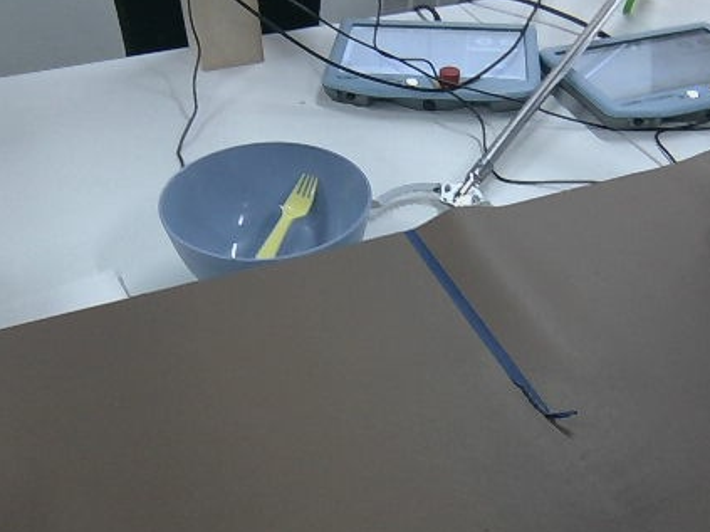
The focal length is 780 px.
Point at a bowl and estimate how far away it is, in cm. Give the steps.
Location: (222, 203)
Edges: (164, 226), (364, 178)
Span in the image = √((364 - 164)² + (226 - 178)²) = 206 px
Real span ≈ 19.4 cm
Distance from the camera = focal length · real span / span in the image = 780 · 19.4 / 206 = 73.5 cm
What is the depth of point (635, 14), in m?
1.277
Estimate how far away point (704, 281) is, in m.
0.634
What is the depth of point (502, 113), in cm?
102.2
